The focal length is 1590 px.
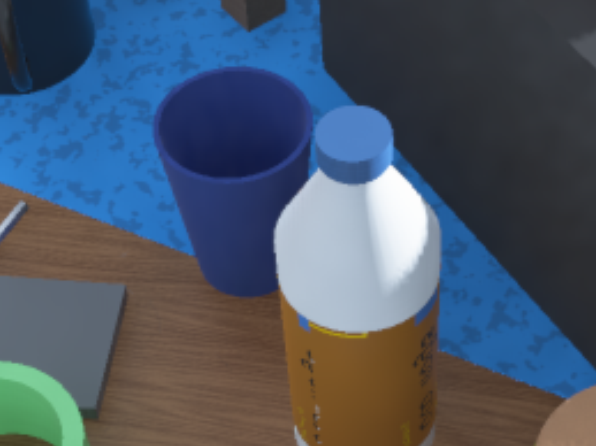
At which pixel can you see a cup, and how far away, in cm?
(231, 143), 82.2 cm

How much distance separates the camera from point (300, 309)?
66.3cm

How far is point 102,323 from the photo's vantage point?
81.0 centimetres

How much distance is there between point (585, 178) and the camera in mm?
710

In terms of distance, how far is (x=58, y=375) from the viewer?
79.0 centimetres

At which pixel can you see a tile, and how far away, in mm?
(47, 332), 808 mm
